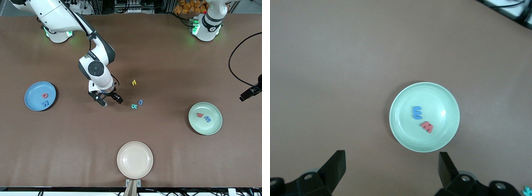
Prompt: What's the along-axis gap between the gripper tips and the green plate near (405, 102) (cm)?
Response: Around 30.3 centimeters forward.

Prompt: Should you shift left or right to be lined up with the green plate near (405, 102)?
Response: Right, judging by the image.

